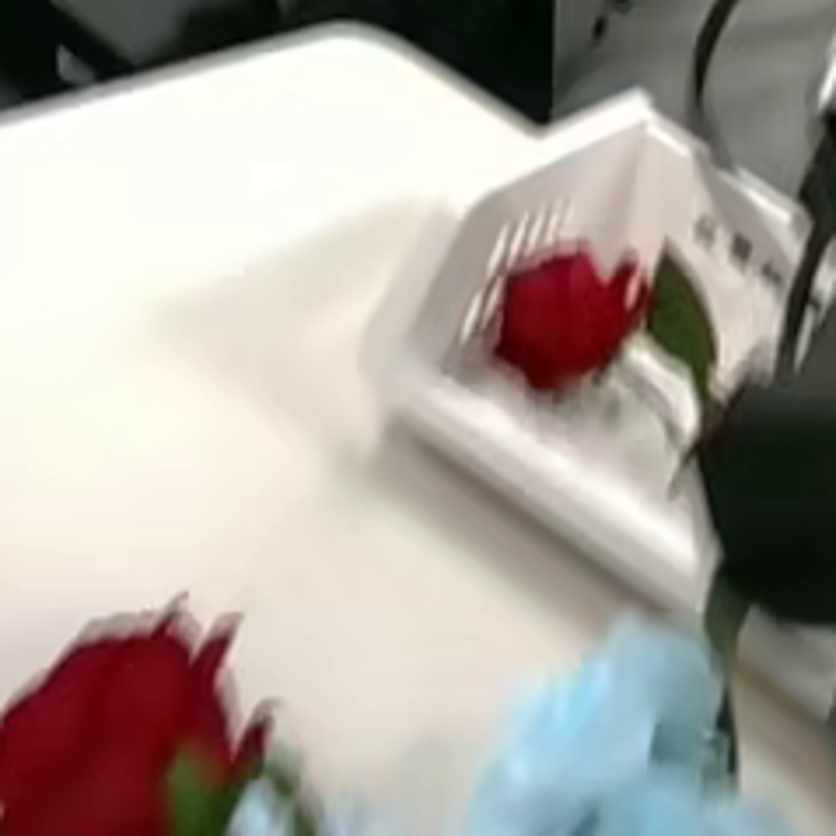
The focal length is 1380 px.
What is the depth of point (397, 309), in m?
0.622
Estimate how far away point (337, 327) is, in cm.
69.9
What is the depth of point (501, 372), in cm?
72.0
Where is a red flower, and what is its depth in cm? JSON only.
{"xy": [564, 320], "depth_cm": 69.6}
